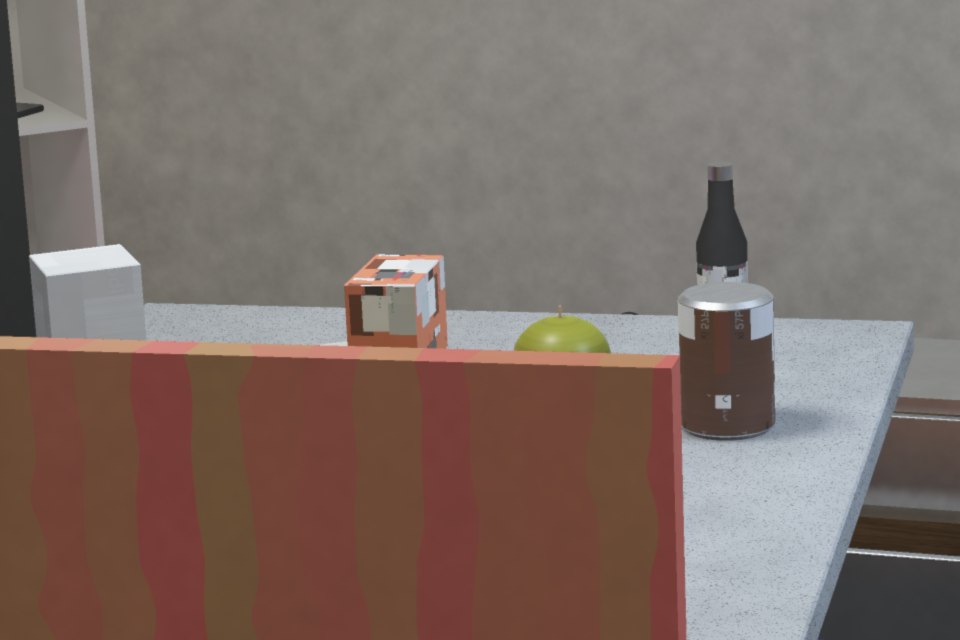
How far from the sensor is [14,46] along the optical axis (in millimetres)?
3600

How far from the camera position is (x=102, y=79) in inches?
180.41

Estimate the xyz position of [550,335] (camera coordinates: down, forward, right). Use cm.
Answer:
(1.2, 210.6, 5.6)

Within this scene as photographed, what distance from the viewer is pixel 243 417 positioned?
1179mm

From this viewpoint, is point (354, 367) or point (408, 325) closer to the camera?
point (354, 367)

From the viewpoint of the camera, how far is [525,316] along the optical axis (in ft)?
7.958

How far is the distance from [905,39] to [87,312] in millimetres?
2449

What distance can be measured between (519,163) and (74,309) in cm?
253.2

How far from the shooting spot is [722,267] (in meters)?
3.084

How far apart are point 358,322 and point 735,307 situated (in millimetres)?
293

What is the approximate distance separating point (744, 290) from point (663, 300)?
2.291m

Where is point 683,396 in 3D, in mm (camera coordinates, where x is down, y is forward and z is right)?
(60, 2059, 159)

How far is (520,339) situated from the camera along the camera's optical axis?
212.6 centimetres

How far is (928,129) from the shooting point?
13.512 feet

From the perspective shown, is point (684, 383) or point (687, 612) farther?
point (684, 383)

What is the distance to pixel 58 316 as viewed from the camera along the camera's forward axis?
1.866 meters

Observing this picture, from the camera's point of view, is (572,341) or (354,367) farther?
(572,341)
